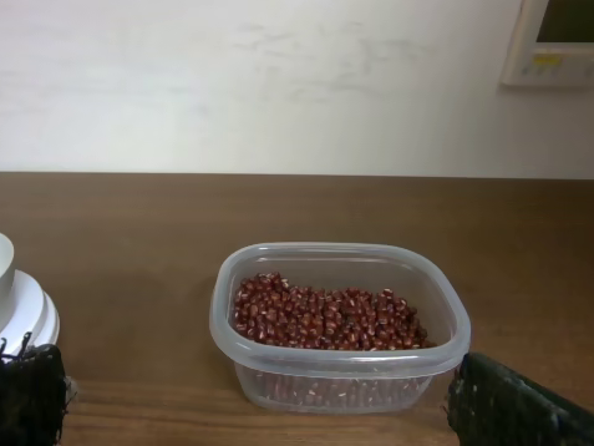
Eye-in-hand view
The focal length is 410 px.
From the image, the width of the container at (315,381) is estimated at 156 millimetres.
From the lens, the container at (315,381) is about 240 millimetres away.
